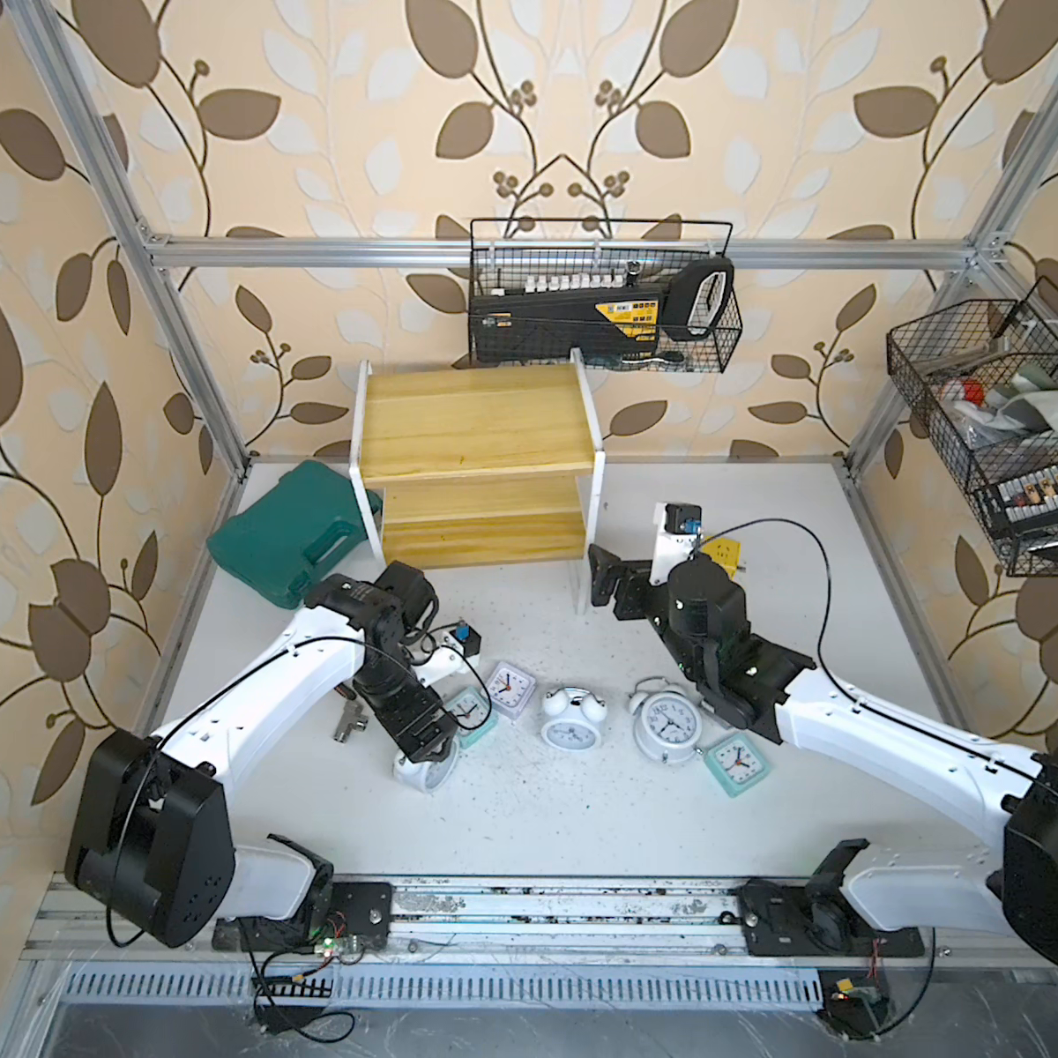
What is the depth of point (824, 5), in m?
0.73
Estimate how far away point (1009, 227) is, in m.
0.88
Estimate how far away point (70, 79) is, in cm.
76.7
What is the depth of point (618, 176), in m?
0.87
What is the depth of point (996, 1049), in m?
0.68
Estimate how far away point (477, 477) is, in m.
0.76
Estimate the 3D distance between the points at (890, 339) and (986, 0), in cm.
36.8
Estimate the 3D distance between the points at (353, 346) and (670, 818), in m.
0.85
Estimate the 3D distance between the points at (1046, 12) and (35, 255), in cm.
119.4
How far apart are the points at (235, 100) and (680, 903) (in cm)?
111.5
